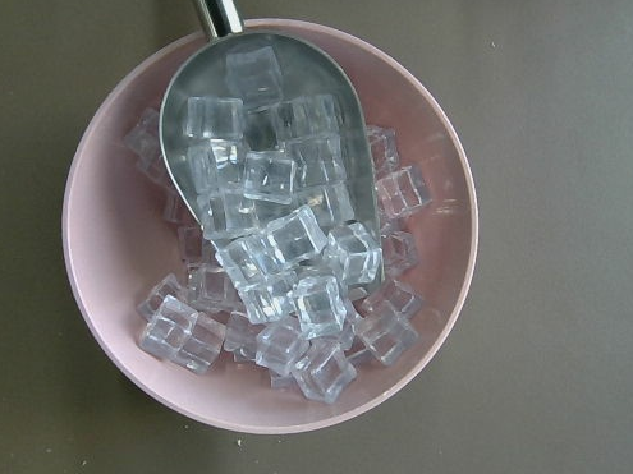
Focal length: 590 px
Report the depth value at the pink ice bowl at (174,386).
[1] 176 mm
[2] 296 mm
2
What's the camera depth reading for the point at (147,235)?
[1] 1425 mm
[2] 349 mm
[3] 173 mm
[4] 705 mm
2
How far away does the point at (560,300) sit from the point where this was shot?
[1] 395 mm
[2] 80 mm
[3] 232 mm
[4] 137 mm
1
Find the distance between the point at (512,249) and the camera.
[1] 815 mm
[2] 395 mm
2
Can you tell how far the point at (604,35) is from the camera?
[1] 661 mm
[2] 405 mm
2
